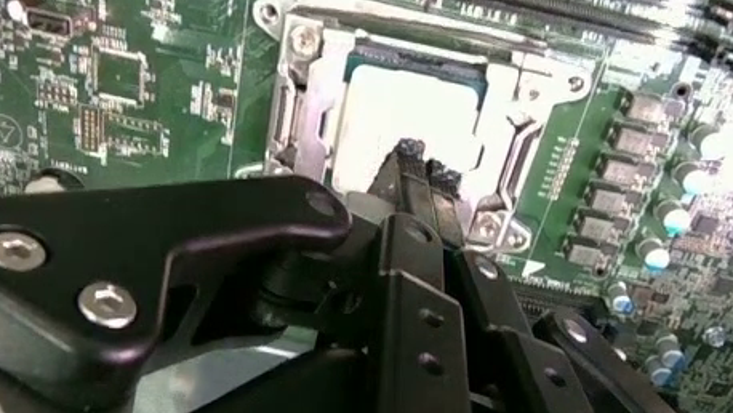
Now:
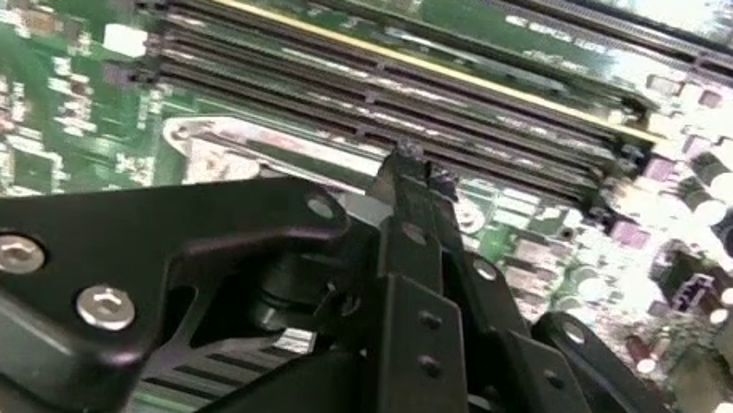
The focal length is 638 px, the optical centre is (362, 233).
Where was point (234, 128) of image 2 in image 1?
[328, 2]
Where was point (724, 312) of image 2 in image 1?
out of view
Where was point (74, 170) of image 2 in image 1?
[159, 69]
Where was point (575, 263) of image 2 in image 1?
[691, 123]
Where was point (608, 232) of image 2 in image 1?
out of view
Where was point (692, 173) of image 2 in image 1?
out of view
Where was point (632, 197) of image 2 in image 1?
out of view
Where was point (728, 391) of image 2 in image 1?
out of view
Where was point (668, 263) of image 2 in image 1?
out of view
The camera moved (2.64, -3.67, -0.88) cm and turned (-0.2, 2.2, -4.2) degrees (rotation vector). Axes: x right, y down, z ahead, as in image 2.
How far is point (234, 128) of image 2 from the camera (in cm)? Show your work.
In image 1: (328, 2)
Lens distortion: small
With the camera's turn undone = (328, 2) rotated by (0.2, -2.2, 4.2) degrees = (321, -4)
Parallax in y = -4 - 128 = -132 px
Pixels from centre = -4 - 233 = -237 px
Depth = (focal length × move down - pixels from centre × move ahead) / parallax = (638 × (-3.67) - (-237) × (-0.88)) / (-132) = (-2341.46 - 208.56) / (-132) = -2550.02 / (-132) = 19.3 cm
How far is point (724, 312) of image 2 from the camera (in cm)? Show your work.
In image 1: out of view, so can't triangulate
Depth by eye ≈ 19.8 cm
